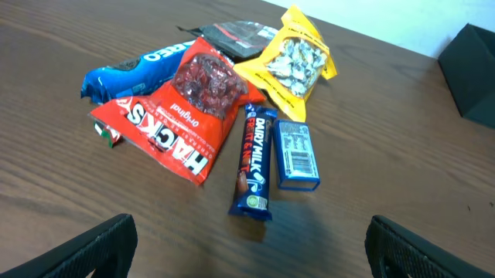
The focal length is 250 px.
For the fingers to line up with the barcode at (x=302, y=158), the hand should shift two inches right.
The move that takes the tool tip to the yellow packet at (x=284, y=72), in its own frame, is two inches right, zero inches up and ten inches forward.
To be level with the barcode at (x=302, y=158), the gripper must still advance six inches.
